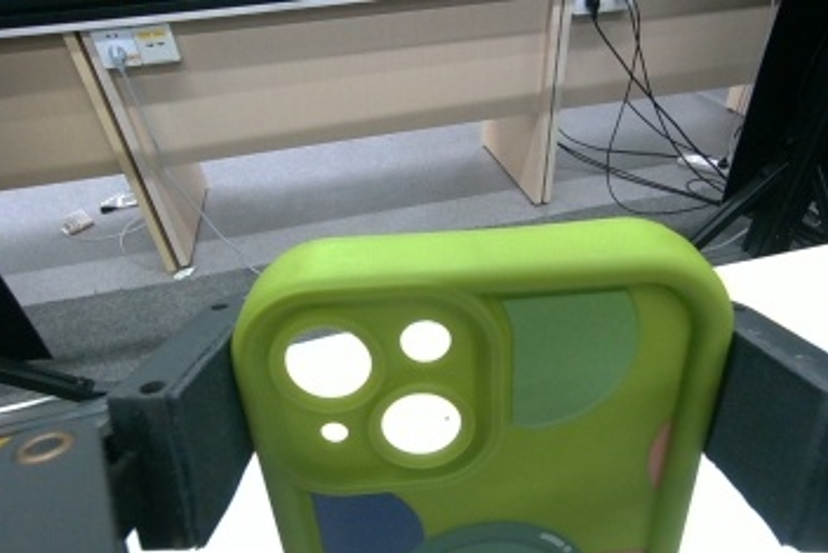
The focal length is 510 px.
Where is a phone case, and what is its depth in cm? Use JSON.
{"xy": [478, 370], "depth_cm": 7.5}
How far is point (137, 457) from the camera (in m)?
0.065
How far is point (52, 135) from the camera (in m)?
1.256
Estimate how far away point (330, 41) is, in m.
1.308
